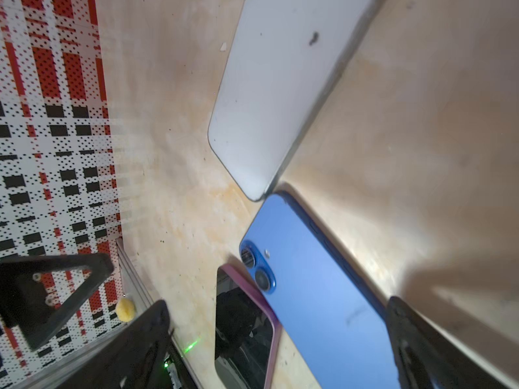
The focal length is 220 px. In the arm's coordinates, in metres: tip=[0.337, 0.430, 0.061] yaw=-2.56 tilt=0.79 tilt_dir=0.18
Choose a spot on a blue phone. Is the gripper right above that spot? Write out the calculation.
Blue phone: at (327, 309)
Going straight down, the gripper lands at: (319, 274)
Gap right in the picture ≈ 0.006 m
Gap up in the picture ≈ -0.018 m
Picture right, in the arm's axes = (cos(yaw), sin(yaw)) = (cos(-2.56), sin(-2.56)) = (-0.836, -0.549)
Picture up, in the arm's axes = (-sin(yaw), cos(yaw)) = (0.549, -0.836)
Move = gap right × picture right + gap up × picture up = 0.006 × (-0.836, -0.549) + (-0.018) × (0.549, -0.836) = (-0.015, 0.012) m
New position = tip + move = (0.337, 0.430) + (-0.015, 0.012) = (0.322, 0.442) m
Length of the move = √((-0.015)² + 0.012²) = 0.019 m
Lined up (within 0.02 m)? 0.019 < 0.02, so yes
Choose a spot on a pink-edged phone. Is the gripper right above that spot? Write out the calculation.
Pink-edged phone: at (247, 322)
Going straight down, the gripper lands at: (319, 274)
Gap right in the picture ≈ -0.063 m
Gap up in the picture ≈ -0.065 m
Picture right, in the arm's axes = (cos(yaw), sin(yaw)) = (cos(-2.56), sin(-2.56)) = (-0.836, -0.549)
Picture up, in the arm's axes = (-sin(yaw), cos(yaw)) = (0.549, -0.836)
Move = gap right × picture right + gap up × picture up = -0.063 × (-0.836, -0.549) + (-0.065) × (0.549, -0.836) = (0.017, 0.089) m
New position = tip + move = (0.337, 0.430) + (0.017, 0.089) = (0.354, 0.519) m
Length of the move = √(0.017² + 0.089²) = 0.091 m
Lined up (within 0.02 m)? 0.091 ≥ 0.02, so no
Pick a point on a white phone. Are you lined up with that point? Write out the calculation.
White phone: at (297, 38)
Going straight down, the gripper lands at: (319, 274)
Gap right in the picture ≈ -0.013 m
Gap up in the picture ≈ 0.114 m
Picture right, in the arm's axes = (cos(yaw), sin(yaw)) = (cos(-2.56), sin(-2.56)) = (-0.836, -0.549)
Picture up, in the arm's axes = (-sin(yaw), cos(yaw)) = (0.549, -0.836)
Move = gap right × picture right + gap up × picture up = -0.013 × (-0.836, -0.549) + 0.114 × (0.549, -0.836) = (0.073, -0.088) m
New position = tip + move = (0.337, 0.430) + (0.073, -0.088) = (0.410, 0.342) m
Length of the move = √(0.073² + (-0.088)²) = 0.114 m
Lined up (within 0.02 m)? 0.114 ≥ 0.02, so no
